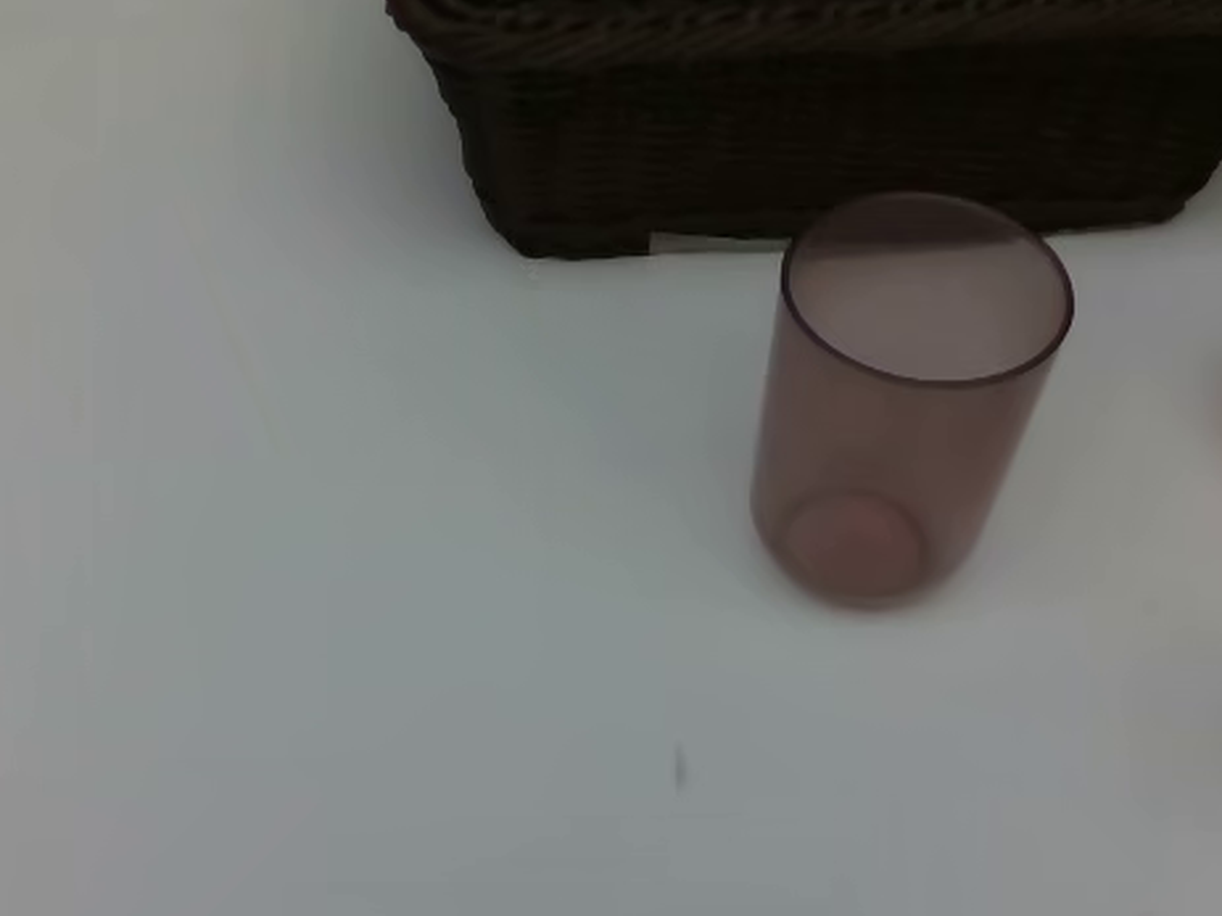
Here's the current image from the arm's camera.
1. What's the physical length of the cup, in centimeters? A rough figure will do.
11 cm
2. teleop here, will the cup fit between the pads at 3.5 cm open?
No
